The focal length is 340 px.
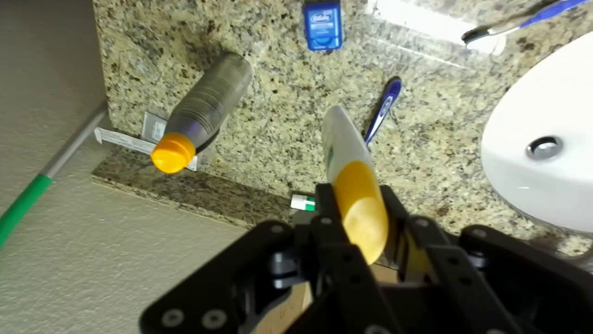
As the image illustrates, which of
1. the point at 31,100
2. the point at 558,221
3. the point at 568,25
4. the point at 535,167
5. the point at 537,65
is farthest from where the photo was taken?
the point at 31,100

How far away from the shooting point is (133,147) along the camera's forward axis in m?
0.572

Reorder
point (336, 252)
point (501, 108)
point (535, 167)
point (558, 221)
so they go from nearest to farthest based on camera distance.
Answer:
point (336, 252), point (501, 108), point (535, 167), point (558, 221)

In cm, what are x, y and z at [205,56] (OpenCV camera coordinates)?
(-11.9, -14.7, 44.5)

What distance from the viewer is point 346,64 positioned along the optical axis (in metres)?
0.425

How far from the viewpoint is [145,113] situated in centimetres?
52.6

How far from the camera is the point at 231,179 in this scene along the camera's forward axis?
1.963 feet

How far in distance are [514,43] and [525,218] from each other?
0.962ft

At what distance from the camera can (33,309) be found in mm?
458

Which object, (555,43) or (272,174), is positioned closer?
(555,43)

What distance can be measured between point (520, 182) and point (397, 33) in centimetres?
29.8

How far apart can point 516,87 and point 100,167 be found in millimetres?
608

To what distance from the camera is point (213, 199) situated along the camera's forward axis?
56.2 centimetres

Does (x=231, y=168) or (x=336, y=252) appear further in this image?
(x=231, y=168)

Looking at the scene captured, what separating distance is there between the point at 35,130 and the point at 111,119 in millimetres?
182

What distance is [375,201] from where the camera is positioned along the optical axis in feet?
0.448

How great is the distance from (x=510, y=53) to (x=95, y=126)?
57.6 cm

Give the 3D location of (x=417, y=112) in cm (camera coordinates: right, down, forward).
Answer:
(16.0, -7.5, 45.0)

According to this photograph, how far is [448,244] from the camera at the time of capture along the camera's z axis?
0.361 ft

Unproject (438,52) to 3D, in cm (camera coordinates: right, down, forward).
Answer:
(16.6, -13.5, 39.6)

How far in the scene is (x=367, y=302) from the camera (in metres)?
0.078

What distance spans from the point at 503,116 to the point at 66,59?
0.878m

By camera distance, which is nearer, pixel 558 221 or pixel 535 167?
pixel 535 167
